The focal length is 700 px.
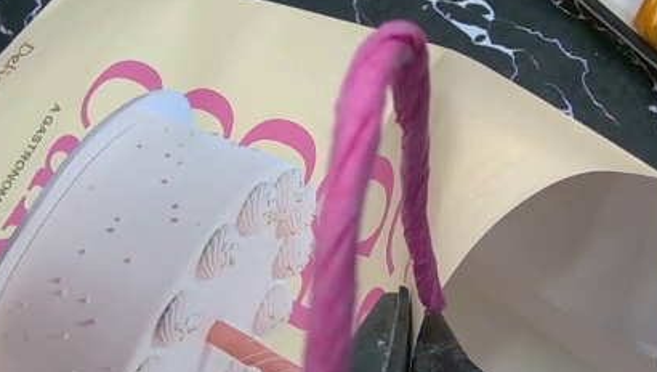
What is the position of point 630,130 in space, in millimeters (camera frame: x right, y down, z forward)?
(163, -30, 359)

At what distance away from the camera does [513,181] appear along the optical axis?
0.134 meters

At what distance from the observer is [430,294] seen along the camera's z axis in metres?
0.123

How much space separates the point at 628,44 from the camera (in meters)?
0.364

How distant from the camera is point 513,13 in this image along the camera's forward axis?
15.56 inches

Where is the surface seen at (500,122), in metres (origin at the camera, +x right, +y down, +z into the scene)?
(0.037, -0.014, 0.146)

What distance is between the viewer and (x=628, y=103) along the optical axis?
1.198 feet

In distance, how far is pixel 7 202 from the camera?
33.5 centimetres

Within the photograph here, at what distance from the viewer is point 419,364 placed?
0.339 feet

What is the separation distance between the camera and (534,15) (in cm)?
39.4

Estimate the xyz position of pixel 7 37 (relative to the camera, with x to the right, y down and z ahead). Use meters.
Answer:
(-0.181, -0.084, 0.427)

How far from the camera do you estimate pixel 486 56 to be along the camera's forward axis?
0.387m
